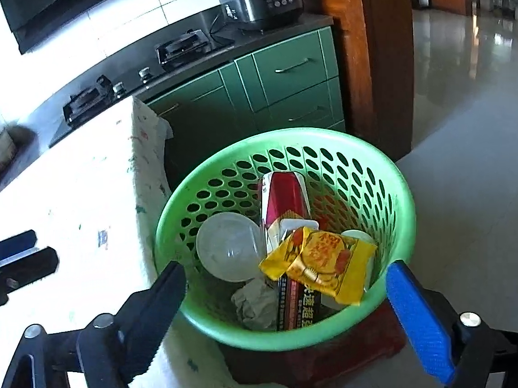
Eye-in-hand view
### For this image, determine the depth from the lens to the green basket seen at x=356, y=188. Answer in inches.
About 13.7 in

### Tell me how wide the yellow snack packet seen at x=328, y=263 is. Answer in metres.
About 0.075 m

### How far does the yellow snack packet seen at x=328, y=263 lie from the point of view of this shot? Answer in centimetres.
About 21.2 cm

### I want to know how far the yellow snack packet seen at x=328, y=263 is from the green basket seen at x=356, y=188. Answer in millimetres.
About 160 mm

